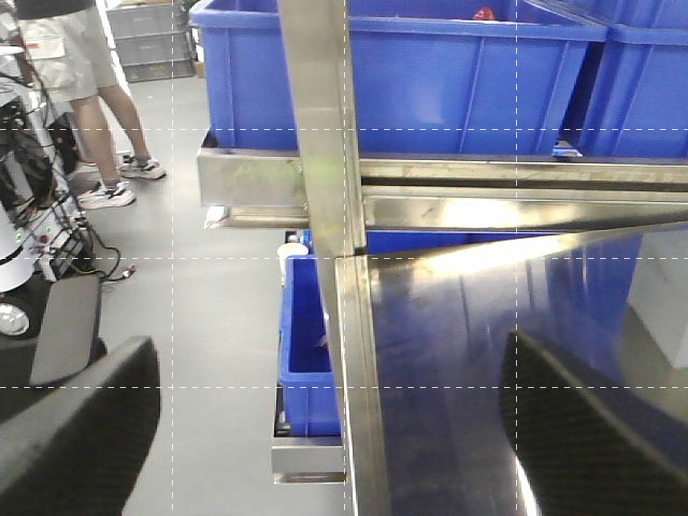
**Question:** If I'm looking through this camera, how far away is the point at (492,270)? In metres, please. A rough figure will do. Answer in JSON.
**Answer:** {"result_m": 0.58}

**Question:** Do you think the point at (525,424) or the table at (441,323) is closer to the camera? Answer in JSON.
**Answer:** {"result": "point at (525,424)"}

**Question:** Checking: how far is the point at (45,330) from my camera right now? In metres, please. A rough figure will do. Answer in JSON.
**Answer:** {"result_m": 0.77}

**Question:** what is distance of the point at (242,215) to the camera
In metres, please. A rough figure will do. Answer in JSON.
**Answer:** {"result_m": 0.67}

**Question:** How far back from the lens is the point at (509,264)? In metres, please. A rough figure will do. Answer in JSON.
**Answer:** {"result_m": 0.59}

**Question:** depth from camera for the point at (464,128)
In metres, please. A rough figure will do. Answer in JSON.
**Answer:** {"result_m": 0.66}

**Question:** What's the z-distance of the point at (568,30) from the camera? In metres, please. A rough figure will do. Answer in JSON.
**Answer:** {"result_m": 0.60}

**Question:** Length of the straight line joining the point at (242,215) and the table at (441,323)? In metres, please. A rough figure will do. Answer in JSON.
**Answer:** {"result_m": 0.29}

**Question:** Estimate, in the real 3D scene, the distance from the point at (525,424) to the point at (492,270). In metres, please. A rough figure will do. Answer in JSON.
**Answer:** {"result_m": 0.49}

